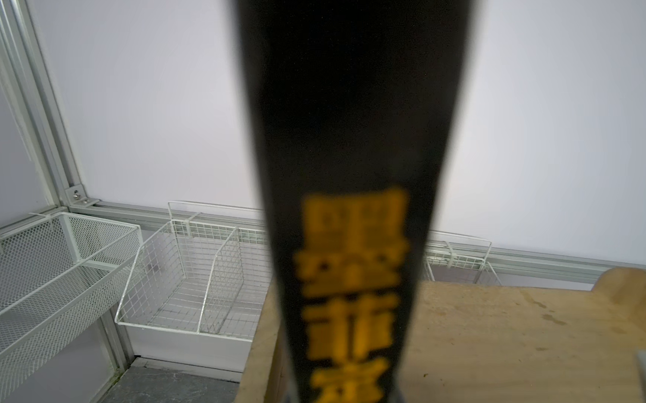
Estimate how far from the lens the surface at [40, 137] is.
44.9 centimetres

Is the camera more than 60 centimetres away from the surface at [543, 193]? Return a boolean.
False

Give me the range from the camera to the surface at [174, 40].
39.1 centimetres

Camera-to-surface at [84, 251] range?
50.7 centimetres

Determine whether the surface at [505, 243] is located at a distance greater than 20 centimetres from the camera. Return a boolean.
True

